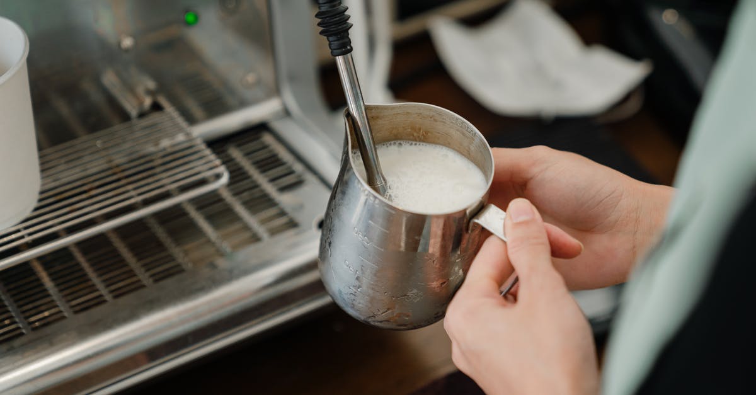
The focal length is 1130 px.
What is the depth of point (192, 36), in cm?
80.3
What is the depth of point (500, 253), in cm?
59.3
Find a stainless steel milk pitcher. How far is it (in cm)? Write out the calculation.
Position in the image: (395, 237)
Edge pixels: (374, 326), (435, 106)
Size in the image = √((435 - 374)² + (326 - 106)²) = 228 px
Real size ≈ 12.0 cm
Depth = focal length · real size / size in the image = 1130 · 12.0 / 228 = 59.5 cm
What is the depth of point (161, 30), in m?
0.79
